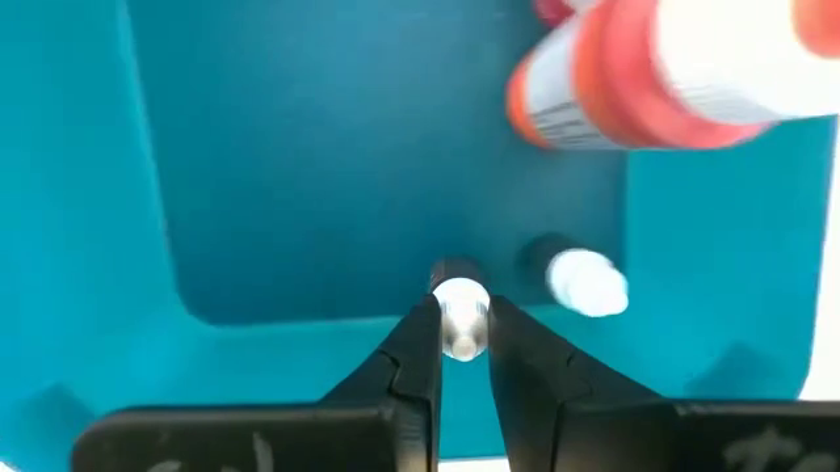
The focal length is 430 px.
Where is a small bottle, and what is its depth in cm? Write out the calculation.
Location: (579, 274)
Edge pixels: (563, 304), (590, 249)
Size in pixels = sqrt((590 - 563)^2 + (304 - 249)^2) = 61 px
Physical size ≈ 1.8 cm
Distance from the camera = focal length * physical size / size in pixels = 430 * 1.8 / 61 = 12.7 cm
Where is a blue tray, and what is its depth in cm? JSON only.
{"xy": [252, 165], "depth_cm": 14.9}
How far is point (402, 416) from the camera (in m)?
0.039
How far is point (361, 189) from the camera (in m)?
0.152
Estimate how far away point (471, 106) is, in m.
0.146
